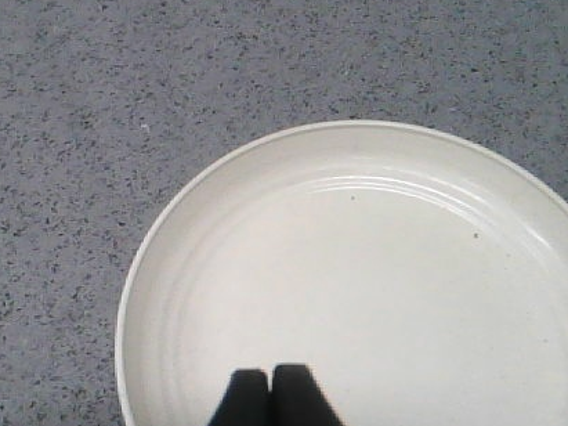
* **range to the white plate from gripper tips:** 182 millimetres
